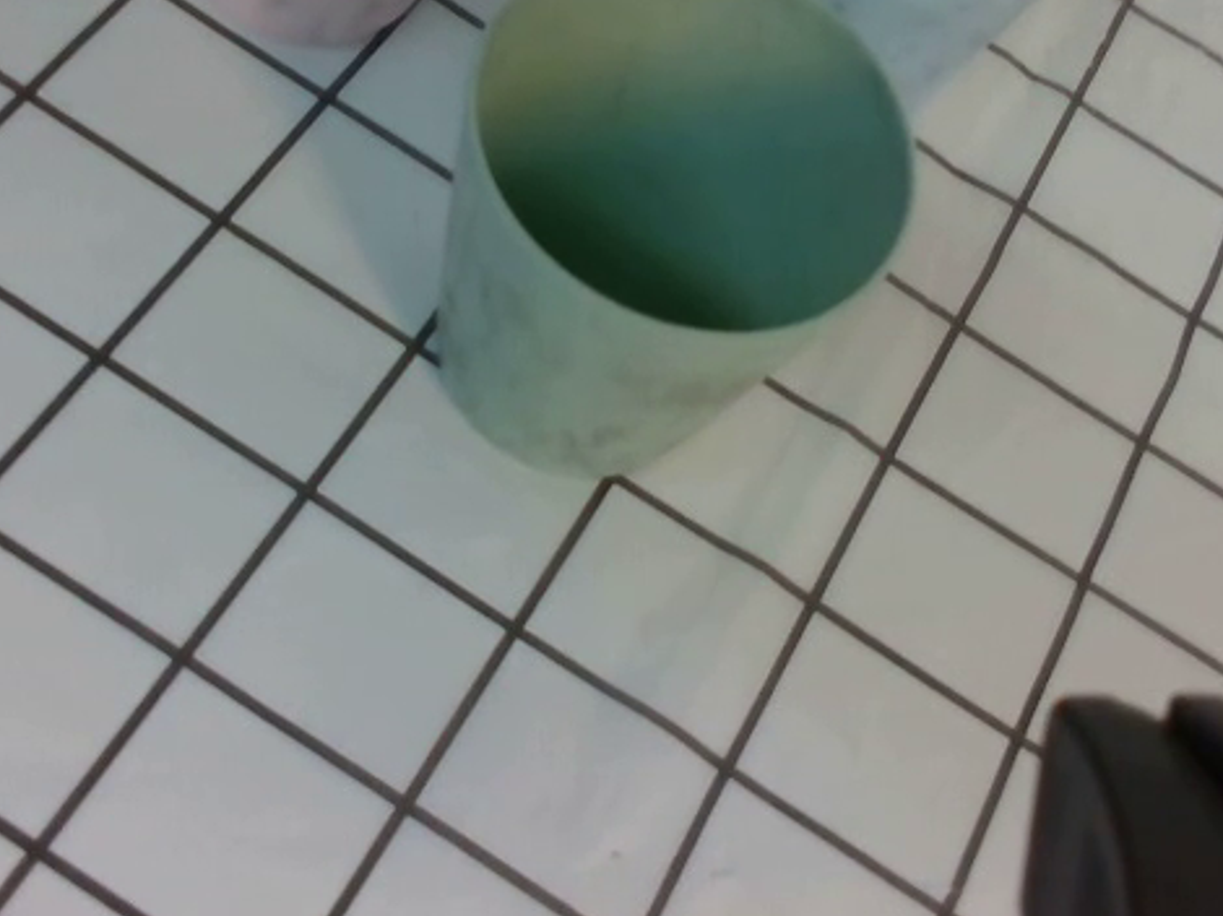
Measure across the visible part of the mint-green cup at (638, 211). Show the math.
Actual span ≈ 7.5 cm
Edges: (453, 189), (895, 242)
Apparent span = sqrt((895 - 453)^2 + (242 - 189)^2) = 445 px
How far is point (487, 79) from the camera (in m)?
0.27
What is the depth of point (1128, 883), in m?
0.09
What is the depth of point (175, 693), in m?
0.29
